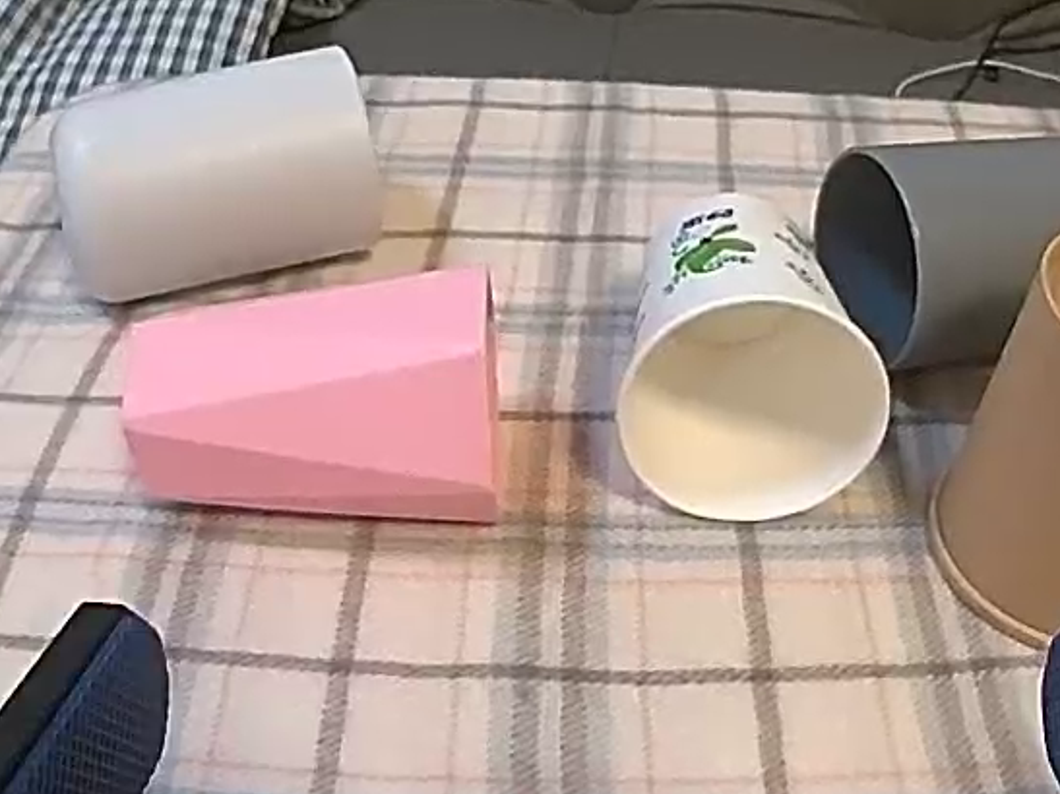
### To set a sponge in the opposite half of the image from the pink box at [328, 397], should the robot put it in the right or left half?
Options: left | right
right

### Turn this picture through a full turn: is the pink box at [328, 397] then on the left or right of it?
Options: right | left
left

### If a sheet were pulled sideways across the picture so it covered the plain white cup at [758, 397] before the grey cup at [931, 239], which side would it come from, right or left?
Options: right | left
left

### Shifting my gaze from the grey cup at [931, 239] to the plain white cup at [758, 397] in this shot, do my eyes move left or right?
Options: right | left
left

